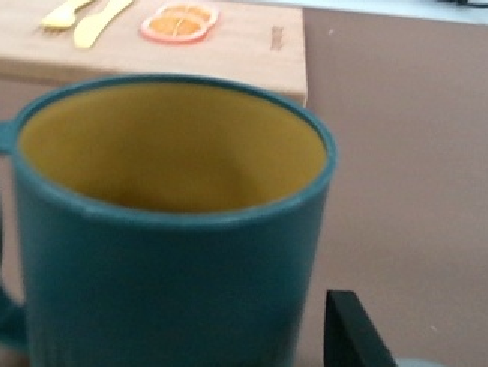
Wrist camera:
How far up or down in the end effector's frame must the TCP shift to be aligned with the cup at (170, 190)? Up 1.3 in.
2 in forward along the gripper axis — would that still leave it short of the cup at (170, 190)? No.
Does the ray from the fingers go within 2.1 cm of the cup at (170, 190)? No.
